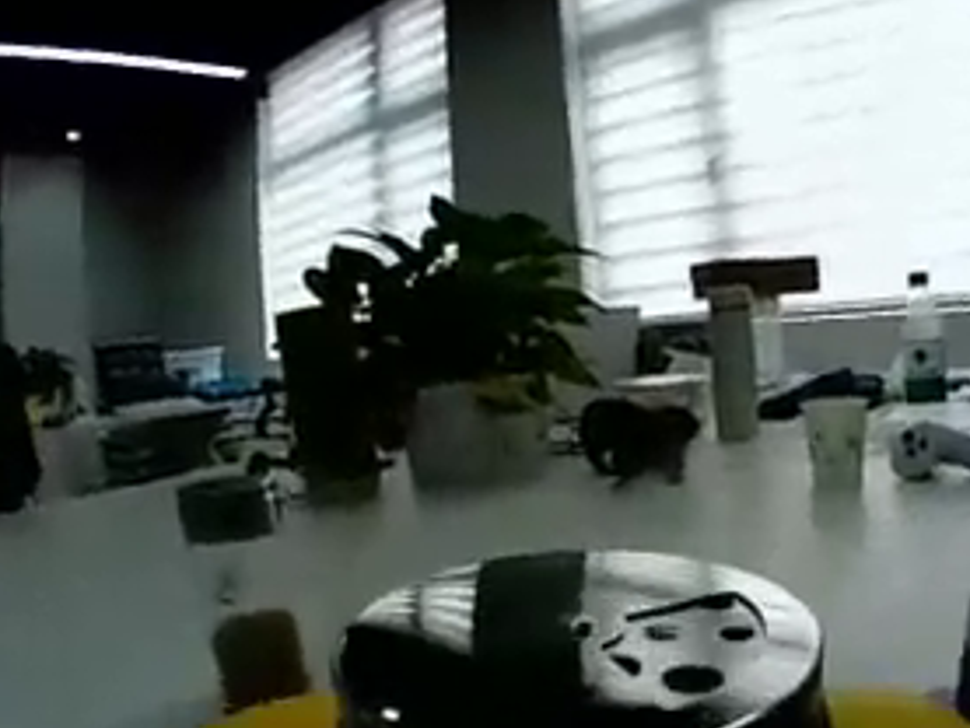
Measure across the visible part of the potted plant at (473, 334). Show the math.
Physical size: about 33.3 cm
Opposite edges: (426, 230), (535, 469)
Size in pixels = sqrt((535 - 426)^2 + (469 - 230)^2) = 263 px
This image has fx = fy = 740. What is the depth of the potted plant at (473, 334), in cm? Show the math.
Depth = focal length * physical size / size in pixels = 740 * 33.3 / 263 = 93.7 cm
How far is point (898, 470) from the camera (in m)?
0.713
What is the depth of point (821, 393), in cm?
117.5
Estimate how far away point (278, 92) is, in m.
3.846
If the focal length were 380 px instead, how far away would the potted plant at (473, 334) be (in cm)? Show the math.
Depth = focal length * physical size / size in pixels = 380 * 33.3 / 263 = 48.1 cm
